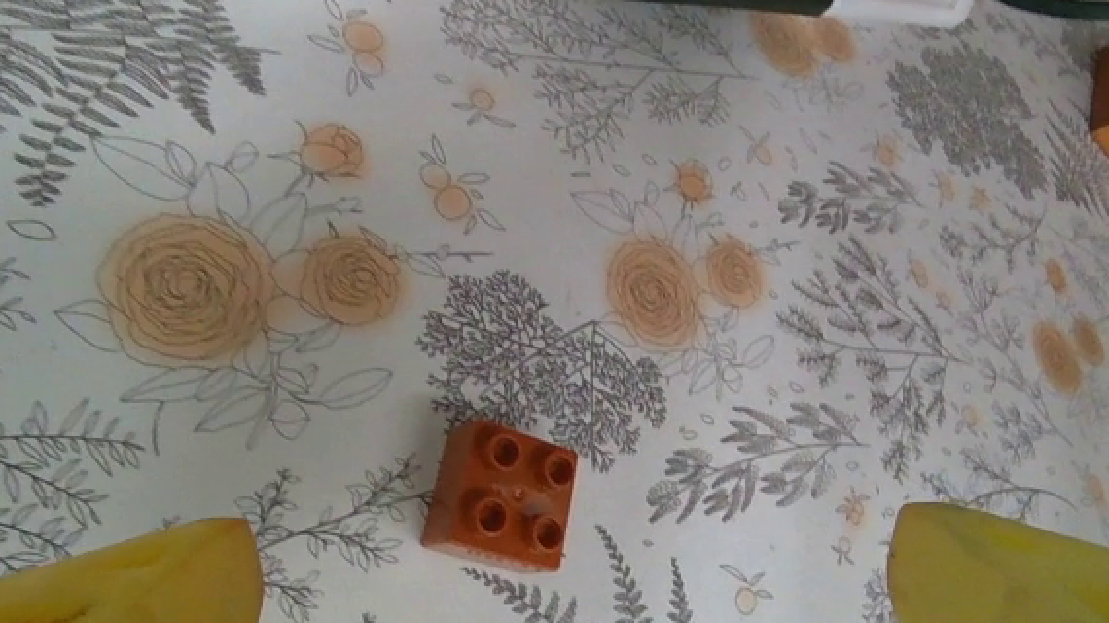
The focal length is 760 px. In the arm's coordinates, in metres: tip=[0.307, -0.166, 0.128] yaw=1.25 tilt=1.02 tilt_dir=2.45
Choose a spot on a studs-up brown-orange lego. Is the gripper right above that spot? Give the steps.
Studs-up brown-orange lego: pixel (499, 513)
Spot straight below the gripper: (334, 598)
Offset right in the image: about 0.032 m
Offset up in the image: about 0.019 m
Image right, in the arm's axes = (cos(yaw), sin(yaw)) = (cos(1.25), sin(1.25)) = (0.315, 0.949)
Image up, in the arm's axes = (-sin(yaw), cos(yaw)) = (-0.949, 0.315)
Move = offset right * image right + offset up * image up = 0.032 * (0.315, 0.949) + 0.019 * (-0.949, 0.315) = (-0.008, 0.036) m
Target = tip + move = (0.307, -0.166) + (-0.008, 0.036) = (0.299, -0.130) m
Length of the move = sqrt((-0.008)^2 + 0.036^2) = 0.037 m
Lined up (within 0.02 m)? 0.037 >= 0.02, so no
